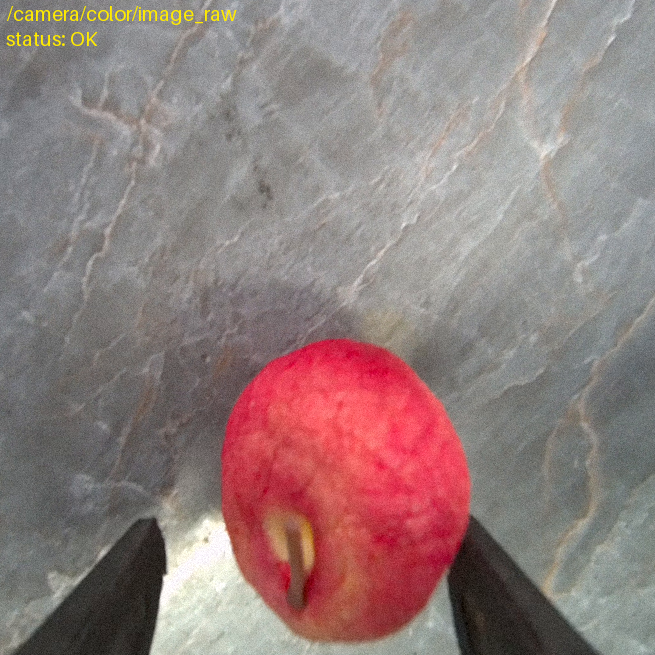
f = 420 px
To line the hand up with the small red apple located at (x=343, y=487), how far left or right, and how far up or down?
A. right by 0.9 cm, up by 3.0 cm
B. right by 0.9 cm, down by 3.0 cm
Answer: A
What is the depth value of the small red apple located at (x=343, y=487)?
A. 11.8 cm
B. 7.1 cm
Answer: B
